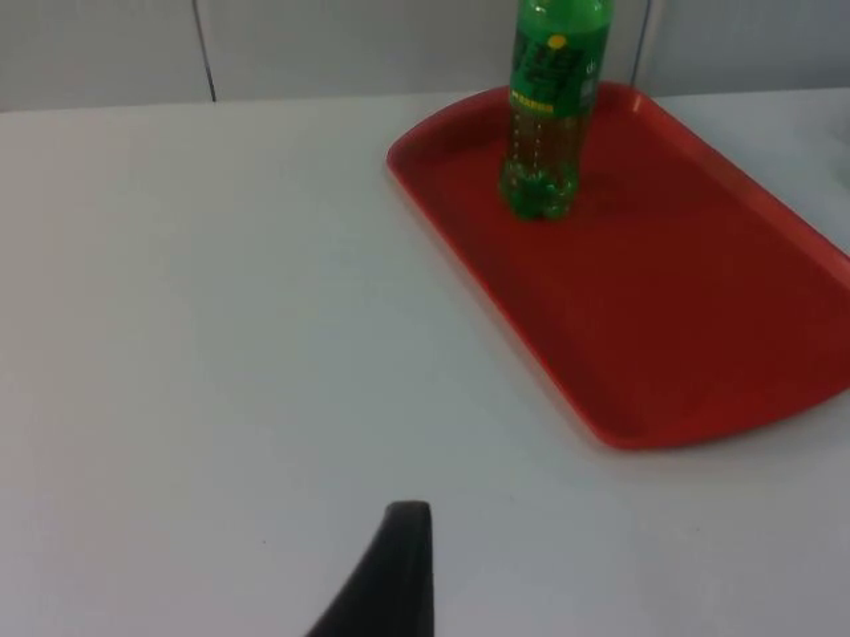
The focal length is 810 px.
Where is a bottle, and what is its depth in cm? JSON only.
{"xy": [562, 33], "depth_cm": 51.9}
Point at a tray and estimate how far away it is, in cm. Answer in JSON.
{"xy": [683, 305], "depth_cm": 57.3}
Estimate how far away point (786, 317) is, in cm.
56.8
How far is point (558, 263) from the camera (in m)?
0.600
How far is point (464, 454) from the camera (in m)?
0.484
